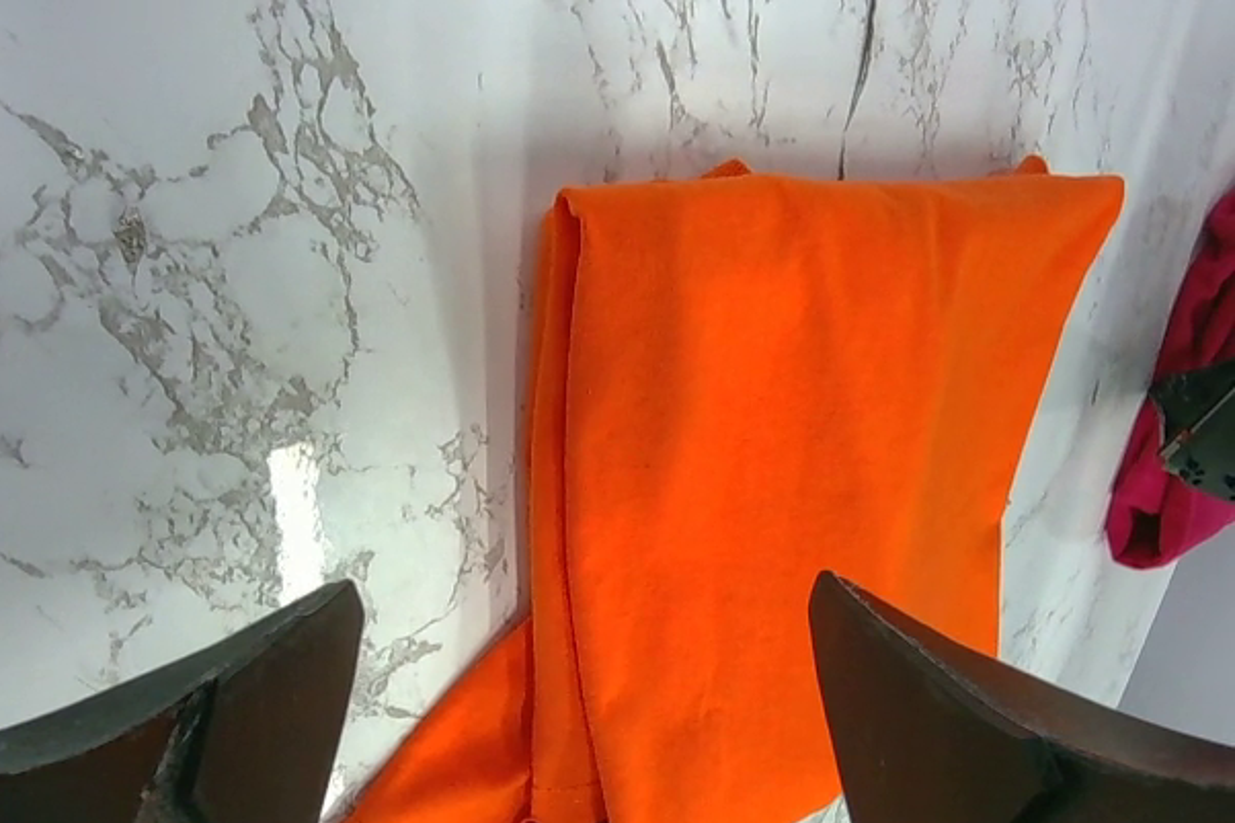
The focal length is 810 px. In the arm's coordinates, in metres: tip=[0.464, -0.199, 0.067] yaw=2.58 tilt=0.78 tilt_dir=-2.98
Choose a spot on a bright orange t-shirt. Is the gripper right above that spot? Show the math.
Bright orange t-shirt: at (805, 452)
Spot straight below the gripper: (447, 505)
Offset right in the image ≈ 0.084 m
Offset up in the image ≈ 0.005 m
Image right, in the arm's axes = (cos(yaw), sin(yaw)) = (cos(2.58), sin(2.58)) = (-0.846, 0.533)
Image up, in the arm's axes = (-sin(yaw), cos(yaw)) = (-0.533, -0.846)
Move = offset right × image right + offset up × image up = 0.084 × (-0.846, 0.533) + 0.005 × (-0.533, -0.846) = (-0.074, 0.041) m
New position = tip + move = (0.464, -0.199) + (-0.074, 0.041) = (0.390, -0.158) m
Length of the move = √((-0.074)² + 0.041²) = 0.085 m
Lined up (within 0.02 m)? 0.085 ≥ 0.02, so no
